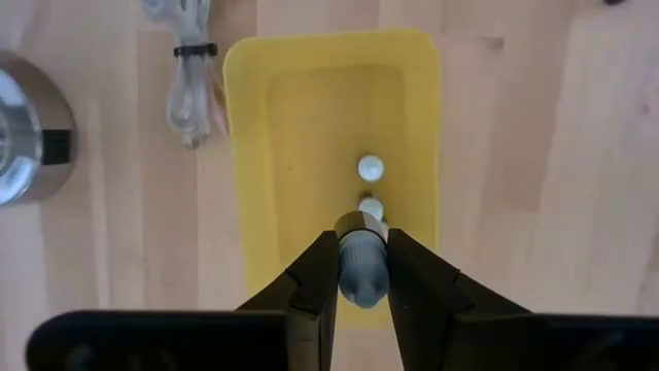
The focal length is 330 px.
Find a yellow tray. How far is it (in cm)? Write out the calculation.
Position in the image: (333, 94)
Endpoints: (235, 168), (438, 147)
Span in pixels = sqrt((438 - 235)**2 + (168 - 147)**2) = 204 px
Actual span ~ 16.1 cm
Depth = focal length * actual span / span in pixels = 330 * 16.1 / 204 = 26.0 cm
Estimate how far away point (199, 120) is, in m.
0.228
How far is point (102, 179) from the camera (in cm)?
27.5
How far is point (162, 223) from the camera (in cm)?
27.8
